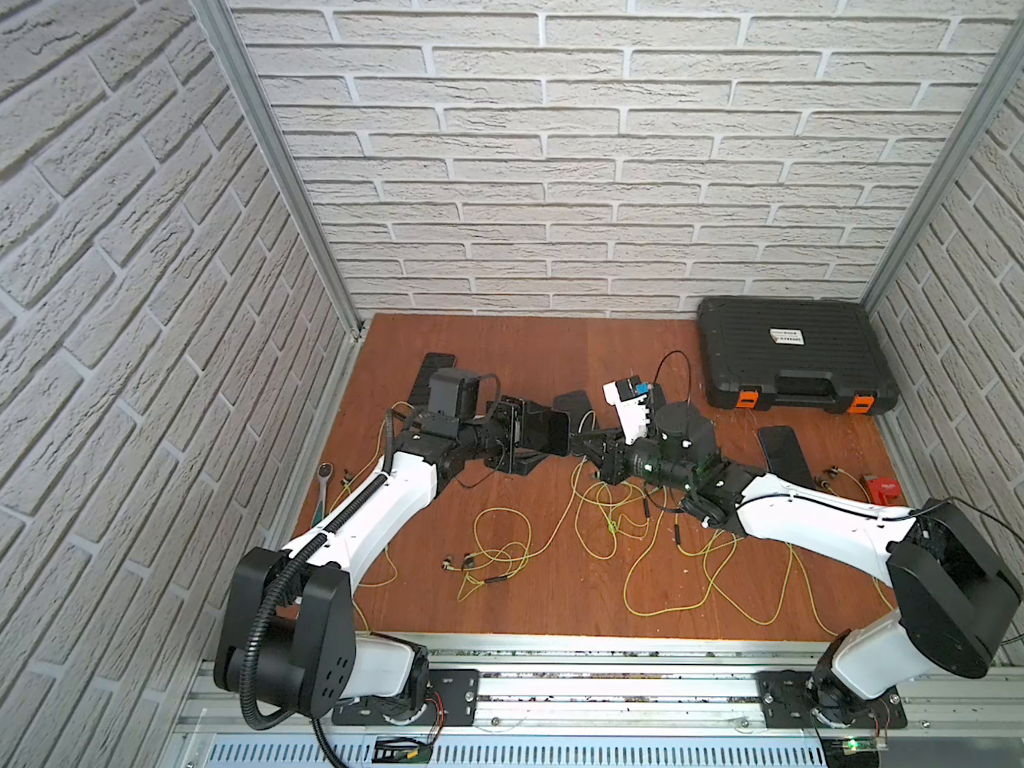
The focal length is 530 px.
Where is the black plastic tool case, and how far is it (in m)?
(760, 353), 1.101 m
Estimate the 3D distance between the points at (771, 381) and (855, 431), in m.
0.203
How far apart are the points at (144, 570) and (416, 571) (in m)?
0.357
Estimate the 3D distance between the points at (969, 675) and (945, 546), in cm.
10.7
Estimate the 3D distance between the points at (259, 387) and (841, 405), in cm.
108.7
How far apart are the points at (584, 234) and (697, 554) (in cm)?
65.8
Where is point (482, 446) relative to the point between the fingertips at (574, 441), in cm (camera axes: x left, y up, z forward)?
12.5, 0.3, -8.4
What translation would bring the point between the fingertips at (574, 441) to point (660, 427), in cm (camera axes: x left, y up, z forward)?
-10.9, 3.7, -15.7
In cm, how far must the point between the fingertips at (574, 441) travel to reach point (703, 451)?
22.9
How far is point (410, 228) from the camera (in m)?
1.077
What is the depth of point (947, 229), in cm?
97.0
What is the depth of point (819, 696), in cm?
67.7
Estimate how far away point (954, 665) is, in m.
0.460
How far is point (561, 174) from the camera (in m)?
0.987
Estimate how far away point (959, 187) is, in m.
0.944
